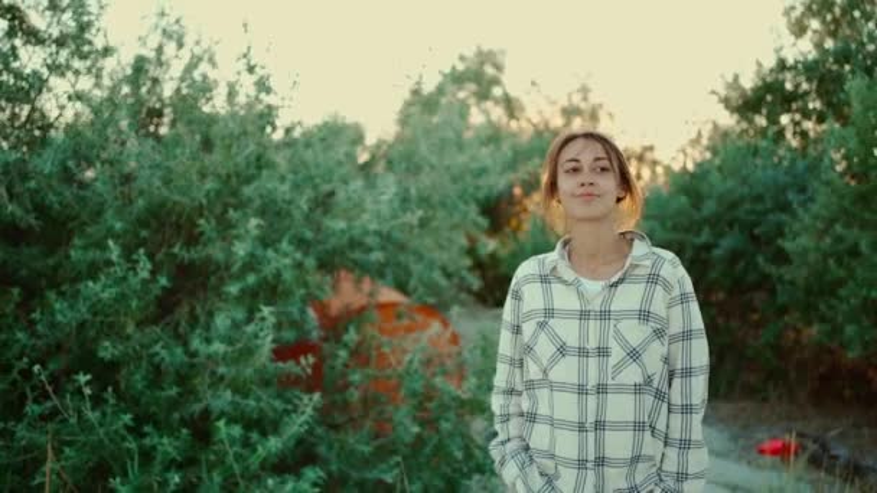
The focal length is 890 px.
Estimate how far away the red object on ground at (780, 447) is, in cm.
572.3
